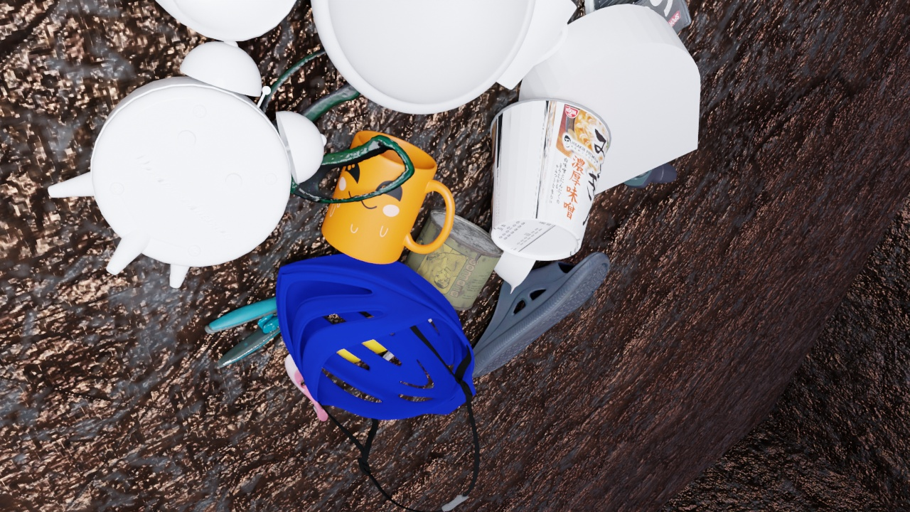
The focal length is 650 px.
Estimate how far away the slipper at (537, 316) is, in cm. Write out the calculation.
Edges: (474, 361), (608, 257)
True size across the line of sight ≈ 23.3 cm
Size in the image = √((608 - 474)² + (361 - 257)²) = 170 px
Depth = focal length × true size / size in the image = 650 × 23.3 / 170 = 89.1 cm
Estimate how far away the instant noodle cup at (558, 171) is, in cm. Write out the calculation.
Edges: (550, 100), (550, 260)
True size across the line of sight ≈ 15.8 cm
Size in the image = 260 - 100 = 160 px
Depth = focal length × true size / size in the image = 650 × 15.8 / 160 = 64.2 cm
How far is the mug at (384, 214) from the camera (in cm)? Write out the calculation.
Edges: (408, 142), (364, 261)
True size across the line of sight ≈ 11.5 cm
Size in the image = √((408 - 364)² + (261 - 142)²) = 127 px
Depth = focal length × true size / size in the image = 650 × 11.5 / 127 = 58.9 cm
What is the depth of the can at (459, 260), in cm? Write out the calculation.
Edges: (418, 236), (489, 278)
True size across the line of sight ≈ 9.0 cm
Size in the image = √((489 - 418)² + (278 - 236)²) = 82 px
Depth = focal length × true size / size in the image = 650 × 9.0 / 82 = 71.3 cm
